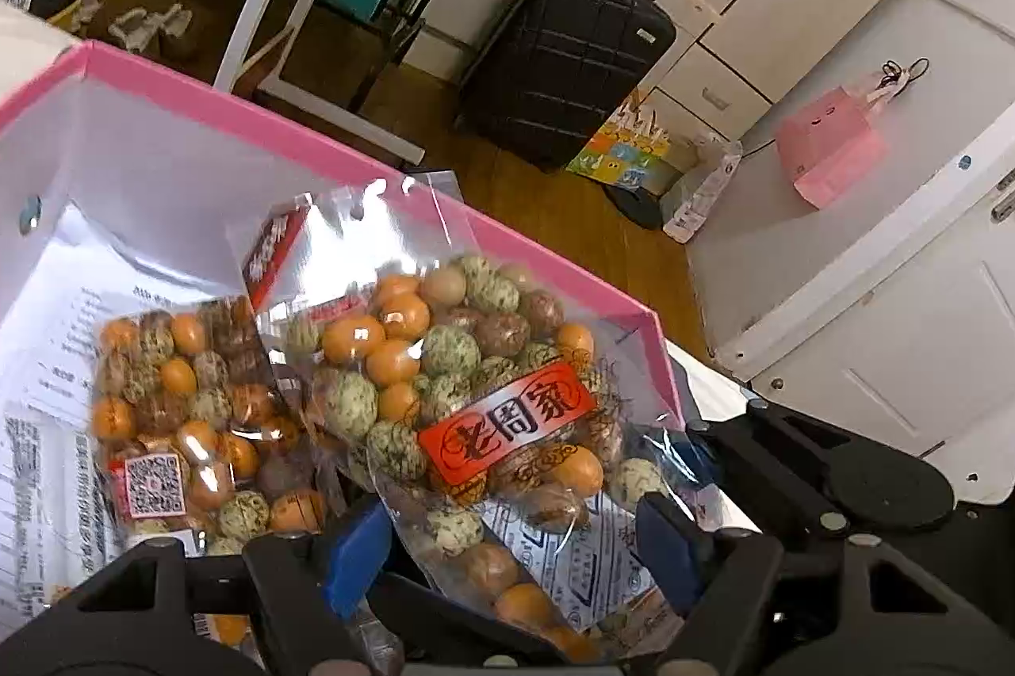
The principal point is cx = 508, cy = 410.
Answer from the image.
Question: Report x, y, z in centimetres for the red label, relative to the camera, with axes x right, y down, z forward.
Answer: (-0.7, 1.2, 13.0)

